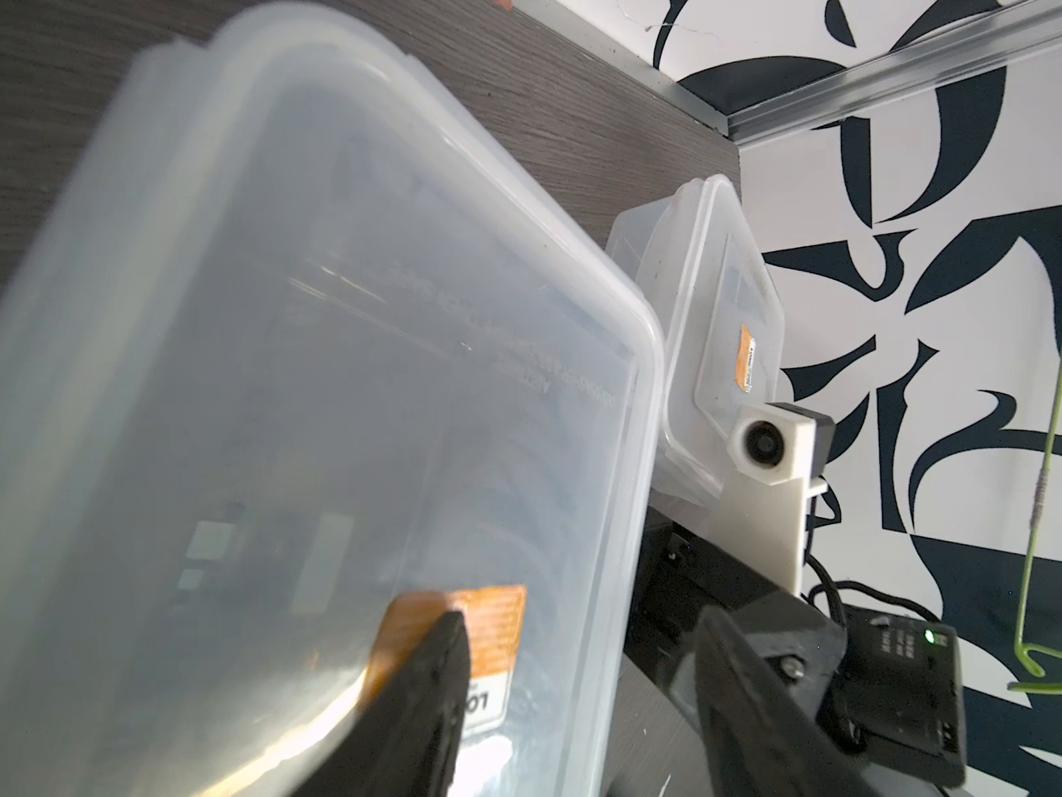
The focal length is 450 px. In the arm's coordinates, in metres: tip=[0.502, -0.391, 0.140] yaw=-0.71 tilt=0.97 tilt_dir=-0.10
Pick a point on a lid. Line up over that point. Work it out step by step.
Lid: at (703, 280)
Going straight down, the gripper lands at: (488, 597)
Gap right in the image ≈ 0.171 m
Gap up in the image ≈ 0.110 m
Image right, in the arm's axes = (cos(yaw), sin(yaw)) = (cos(-0.71), sin(-0.71)) = (0.758, -0.652)
Image up, in the arm's axes = (-sin(yaw), cos(yaw)) = (0.652, 0.758)
Move = gap right × image right + gap up × image up = 0.171 × (0.758, -0.652) + 0.110 × (0.652, 0.758) = (0.201, -0.028) m
Goal = tip + move = (0.502, -0.391) + (0.201, -0.028) = (0.703, -0.419) m
Distance to move = √(0.201² + (-0.028)²) = 0.203 m
Already lined up (within 0.02 m)? 0.203 ≥ 0.02, so no
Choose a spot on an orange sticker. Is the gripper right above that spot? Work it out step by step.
Orange sticker: at (748, 341)
Going straight down, the gripper lands at: (488, 597)
Gap right in the image ≈ 0.235 m
Gap up in the image ≈ 0.081 m
Image right, in the arm's axes = (cos(yaw), sin(yaw)) = (cos(-0.71), sin(-0.71)) = (0.758, -0.652)
Image up, in the arm's axes = (-sin(yaw), cos(yaw)) = (0.652, 0.758)
Move = gap right × image right + gap up × image up = 0.235 × (0.758, -0.652) + 0.081 × (0.652, 0.758) = (0.231, -0.092) m
Goal = tip + move = (0.502, -0.391) + (0.231, -0.092) = (0.733, -0.483) m
Distance to move = √(0.231² + (-0.092)²) = 0.249 m
Lined up (within 0.02 m)? 0.249 ≥ 0.02, so no
